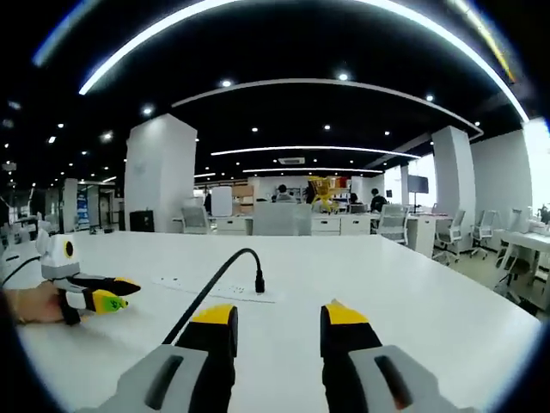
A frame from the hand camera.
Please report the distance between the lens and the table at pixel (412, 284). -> 27.9 cm
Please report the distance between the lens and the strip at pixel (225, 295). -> 29.7 cm
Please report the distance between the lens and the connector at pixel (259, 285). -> 30.6 cm
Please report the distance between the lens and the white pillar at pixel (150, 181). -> 234.9 cm
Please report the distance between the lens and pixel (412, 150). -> 428.5 cm
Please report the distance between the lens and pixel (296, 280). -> 37.2 cm
